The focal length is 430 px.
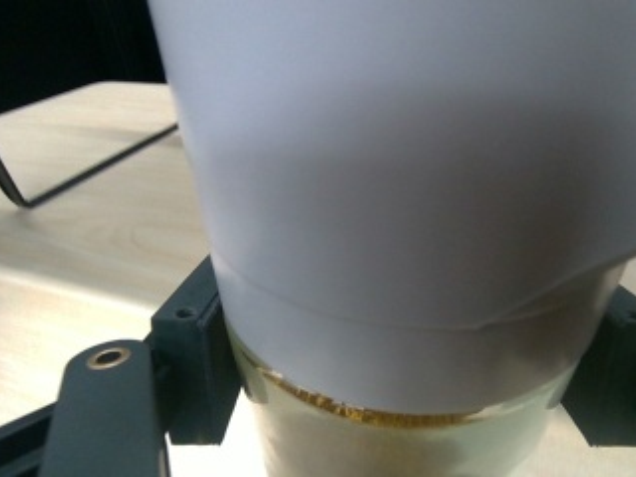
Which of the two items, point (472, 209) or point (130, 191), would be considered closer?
point (472, 209)

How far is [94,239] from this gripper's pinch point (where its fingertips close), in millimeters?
262

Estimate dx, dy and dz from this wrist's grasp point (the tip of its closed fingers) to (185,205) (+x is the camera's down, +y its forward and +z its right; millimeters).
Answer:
(-32, 228, -118)

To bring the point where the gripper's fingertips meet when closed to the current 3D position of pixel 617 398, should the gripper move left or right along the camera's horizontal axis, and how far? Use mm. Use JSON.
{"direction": "right", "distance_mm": 33}

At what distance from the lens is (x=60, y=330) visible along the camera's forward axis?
23.8 centimetres

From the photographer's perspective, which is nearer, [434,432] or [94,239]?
[434,432]

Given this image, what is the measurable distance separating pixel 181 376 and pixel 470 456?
4.8 centimetres

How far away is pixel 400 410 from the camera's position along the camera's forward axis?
0.059m

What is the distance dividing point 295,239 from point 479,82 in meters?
0.025

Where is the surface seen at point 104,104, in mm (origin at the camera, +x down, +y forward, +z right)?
(-175, 583, -277)

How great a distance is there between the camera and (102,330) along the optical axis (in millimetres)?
235

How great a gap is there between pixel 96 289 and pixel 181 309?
0.714 feet

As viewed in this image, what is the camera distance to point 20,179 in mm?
400

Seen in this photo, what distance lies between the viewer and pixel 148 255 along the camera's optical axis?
0.289 metres

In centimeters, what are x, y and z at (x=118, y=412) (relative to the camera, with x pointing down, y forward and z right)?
(2.2, 5.7, -2.6)

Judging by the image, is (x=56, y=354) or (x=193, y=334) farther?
(x=56, y=354)

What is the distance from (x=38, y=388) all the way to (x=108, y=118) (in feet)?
1.323

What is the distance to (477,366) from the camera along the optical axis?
55 mm

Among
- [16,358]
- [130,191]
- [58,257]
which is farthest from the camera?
[130,191]

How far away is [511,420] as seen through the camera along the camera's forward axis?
0.063 metres

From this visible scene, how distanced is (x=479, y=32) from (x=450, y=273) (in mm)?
24

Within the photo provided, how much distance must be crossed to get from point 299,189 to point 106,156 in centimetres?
44.3

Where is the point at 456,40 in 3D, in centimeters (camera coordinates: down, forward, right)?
(-1.6, 3.5, 1.1)

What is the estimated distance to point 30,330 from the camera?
0.786 ft

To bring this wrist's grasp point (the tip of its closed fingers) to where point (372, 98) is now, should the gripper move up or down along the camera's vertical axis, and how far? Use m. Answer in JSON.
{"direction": "up", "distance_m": 0.019}

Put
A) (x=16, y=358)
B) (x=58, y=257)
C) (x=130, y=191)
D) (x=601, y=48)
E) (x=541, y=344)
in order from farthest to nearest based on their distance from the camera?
(x=130, y=191) → (x=58, y=257) → (x=16, y=358) → (x=541, y=344) → (x=601, y=48)

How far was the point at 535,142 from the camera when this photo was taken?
0.124ft
